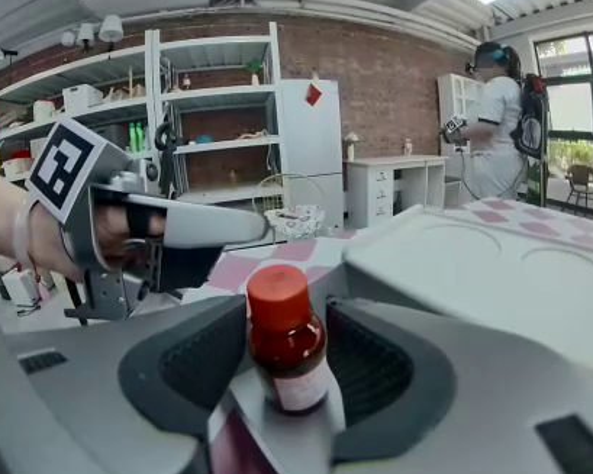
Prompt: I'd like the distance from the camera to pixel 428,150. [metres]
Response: 3.007

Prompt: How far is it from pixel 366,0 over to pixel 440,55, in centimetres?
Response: 161.0

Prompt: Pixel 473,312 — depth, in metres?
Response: 0.123

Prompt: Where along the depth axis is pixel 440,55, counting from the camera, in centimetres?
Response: 250.8

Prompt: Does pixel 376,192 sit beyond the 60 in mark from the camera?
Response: Yes.

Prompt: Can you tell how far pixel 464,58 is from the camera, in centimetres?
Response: 265.9

